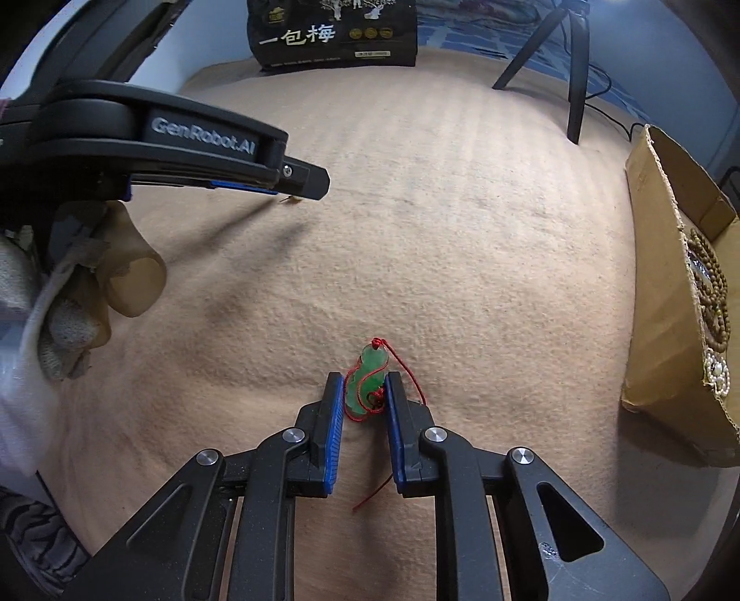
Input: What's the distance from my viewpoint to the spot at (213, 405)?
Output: around 11.1 cm
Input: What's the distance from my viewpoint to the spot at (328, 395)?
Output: around 9.9 cm
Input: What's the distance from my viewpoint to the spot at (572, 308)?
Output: around 11.6 cm
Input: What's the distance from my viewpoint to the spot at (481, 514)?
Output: around 4.7 cm
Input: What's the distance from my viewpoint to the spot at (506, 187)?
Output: around 15.5 cm
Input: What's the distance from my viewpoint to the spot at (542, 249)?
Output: around 13.2 cm
